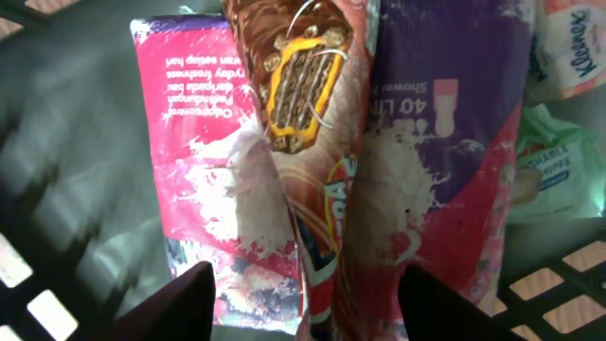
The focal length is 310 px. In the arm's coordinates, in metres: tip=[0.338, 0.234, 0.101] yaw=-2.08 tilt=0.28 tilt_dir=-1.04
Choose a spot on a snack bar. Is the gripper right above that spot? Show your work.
Snack bar: pixel (308, 113)
Spot straight below the gripper: (303, 280)
Offset right in the picture ≈ 0.000 m
Offset up in the picture ≈ 0.051 m
Picture right, in the arm's axes = (cos(yaw), sin(yaw)) = (cos(-2.08), sin(-2.08)) = (-0.487, -0.873)
Picture up, in the arm's axes = (-sin(yaw), cos(yaw)) = (0.873, -0.487)
Move = offset right × picture right + offset up × picture up = 0.000 × (-0.487, -0.873) + 0.051 × (0.873, -0.487) = (0.045, -0.025) m
Target = tip + move = (0.338, 0.234) + (0.045, -0.025) = (0.383, 0.209) m
Distance to move = √(0.045² + (-0.025)²) = 0.051 m
Lined up (within 0.02 m)? 0.051 ≥ 0.02, so no
